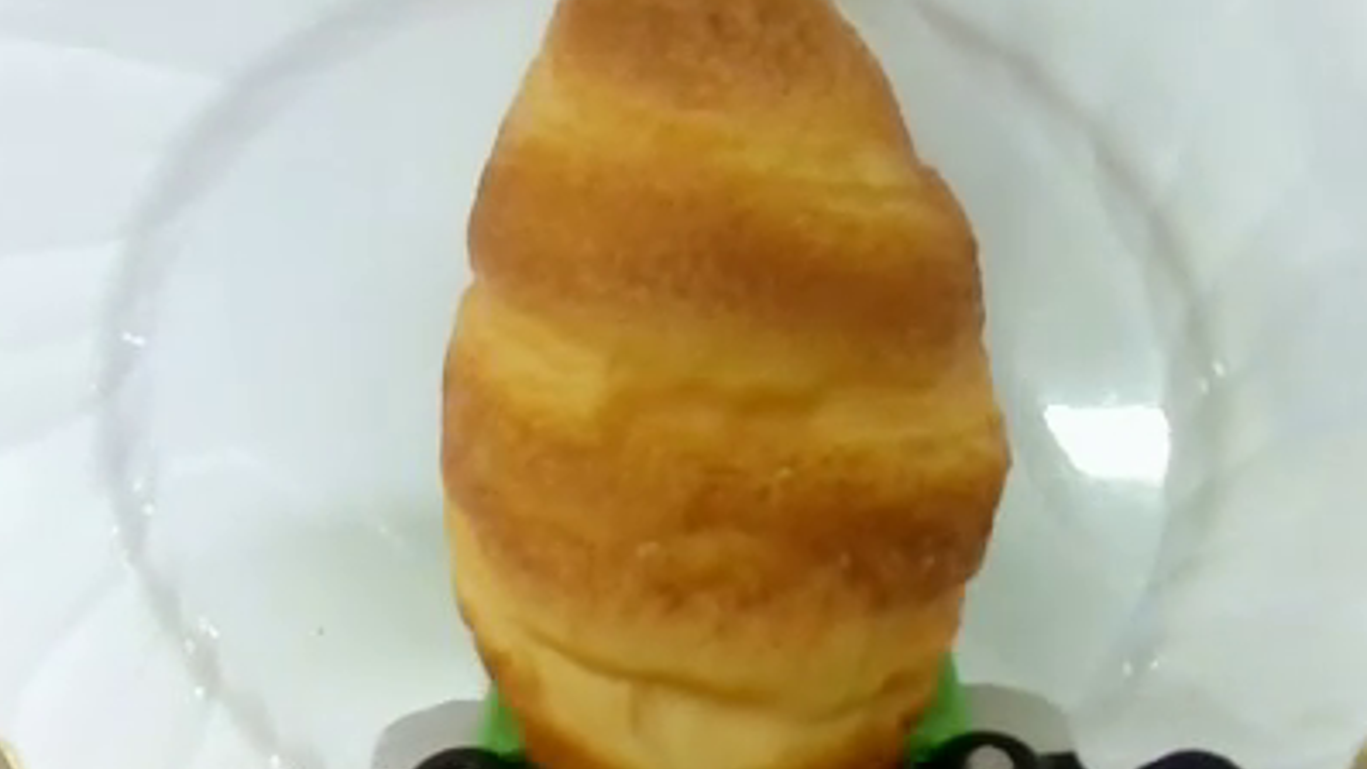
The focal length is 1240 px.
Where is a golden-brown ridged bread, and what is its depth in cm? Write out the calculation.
Location: (726, 437)
Edges: (449, 494), (999, 407)
Size in pixels = sqrt((999 - 449)^2 + (494 - 407)^2) = 557 px
Real size ≈ 4.9 cm
Depth = focal length * real size / size in pixels = 1240 * 4.9 / 557 = 10.9 cm
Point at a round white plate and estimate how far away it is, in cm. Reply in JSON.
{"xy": [218, 29], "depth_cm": 12.6}
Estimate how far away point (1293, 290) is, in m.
0.129
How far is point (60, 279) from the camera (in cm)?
14.0
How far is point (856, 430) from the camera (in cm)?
10.1
